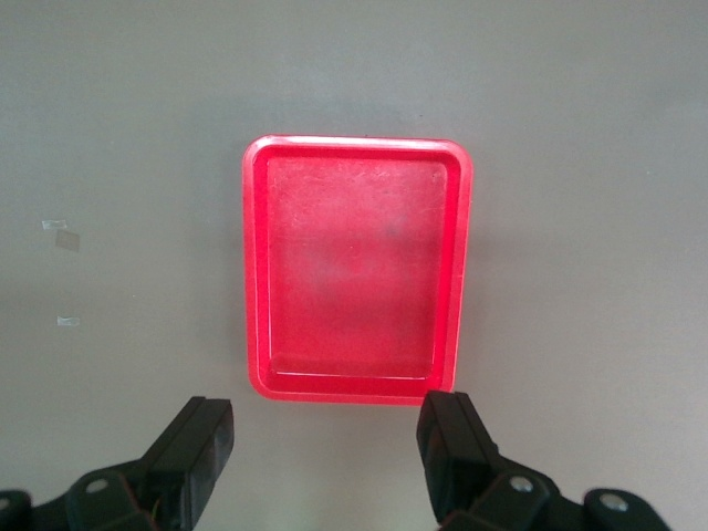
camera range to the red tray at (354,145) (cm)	49.1
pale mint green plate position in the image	pale mint green plate not found
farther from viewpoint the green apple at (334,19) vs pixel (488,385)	not in the image
